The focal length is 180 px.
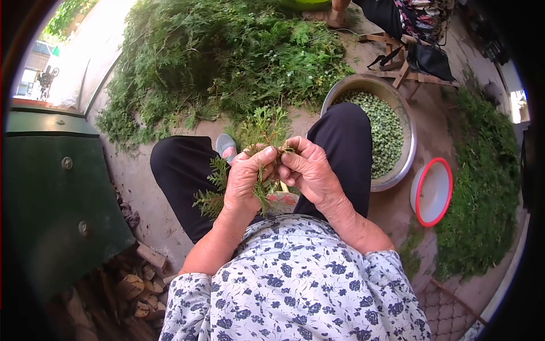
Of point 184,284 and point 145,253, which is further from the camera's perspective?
point 145,253

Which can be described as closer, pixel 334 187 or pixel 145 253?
pixel 334 187

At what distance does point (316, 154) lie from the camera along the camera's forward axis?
270mm

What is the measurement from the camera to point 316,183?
0.255 metres

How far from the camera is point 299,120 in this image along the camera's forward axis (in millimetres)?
720

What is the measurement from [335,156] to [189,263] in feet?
1.149

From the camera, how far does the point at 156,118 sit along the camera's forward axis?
2.409 feet

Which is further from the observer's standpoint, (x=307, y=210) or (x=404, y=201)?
(x=404, y=201)

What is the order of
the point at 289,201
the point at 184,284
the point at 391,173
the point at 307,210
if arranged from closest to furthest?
the point at 184,284 < the point at 307,210 < the point at 289,201 < the point at 391,173

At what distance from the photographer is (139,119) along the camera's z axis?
752 millimetres

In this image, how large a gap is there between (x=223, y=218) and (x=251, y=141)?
0.517m

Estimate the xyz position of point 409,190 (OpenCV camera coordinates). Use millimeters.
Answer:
(773, 117, 728)

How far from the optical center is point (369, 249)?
25.8cm

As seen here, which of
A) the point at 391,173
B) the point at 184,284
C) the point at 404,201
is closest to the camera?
the point at 184,284

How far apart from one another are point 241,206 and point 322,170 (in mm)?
132

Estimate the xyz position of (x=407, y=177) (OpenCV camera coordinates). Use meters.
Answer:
(0.743, 0.040, 0.720)

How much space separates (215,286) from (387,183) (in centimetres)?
67.8

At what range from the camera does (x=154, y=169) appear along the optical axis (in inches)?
12.81

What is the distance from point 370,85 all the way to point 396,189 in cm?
54.1

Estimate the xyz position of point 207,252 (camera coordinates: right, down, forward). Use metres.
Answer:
(-0.104, 0.141, 0.261)

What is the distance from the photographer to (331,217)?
282 millimetres

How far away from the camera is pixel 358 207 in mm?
336

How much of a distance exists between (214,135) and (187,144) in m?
0.424
